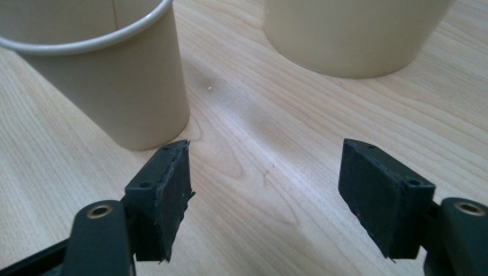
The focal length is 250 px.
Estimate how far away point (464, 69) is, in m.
0.190
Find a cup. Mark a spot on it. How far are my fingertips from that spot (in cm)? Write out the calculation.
Where the fingertips would meet: at (263, 157), depth: about 11.2 cm
Cup: at (350, 38), depth: about 16.0 cm
Ahead = object depth - fingertip depth = 16.0 - 11.2 = 4.8 cm
Right of the fingertips: about 6.0 cm
Down from the fingertips: about -7.3 cm
Straight-line distance = sqrt(ahead^2 + right^2 + down^2) = sqrt(4.8^2 + 6.0^2 + (-7.3)^2) = 10.6 cm
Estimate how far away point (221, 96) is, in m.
0.178
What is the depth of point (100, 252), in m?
0.050
